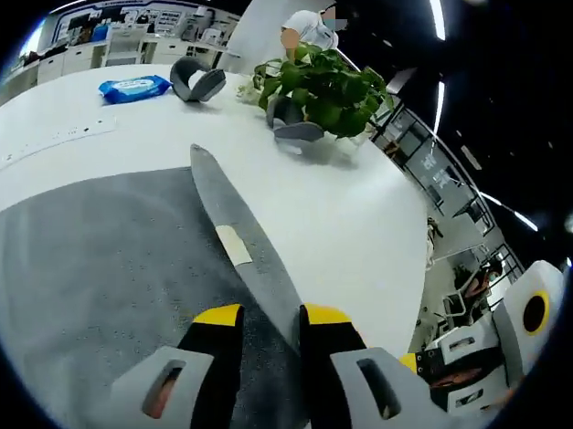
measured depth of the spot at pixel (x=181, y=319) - 12.2 centimeters
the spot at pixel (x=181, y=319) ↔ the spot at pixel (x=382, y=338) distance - 25.9 centimeters
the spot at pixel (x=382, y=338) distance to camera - 21.2 centimeters
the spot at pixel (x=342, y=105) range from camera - 40.0 centimeters
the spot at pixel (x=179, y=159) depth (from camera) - 23.6 centimeters
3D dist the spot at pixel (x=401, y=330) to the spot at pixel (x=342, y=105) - 48.8 centimeters
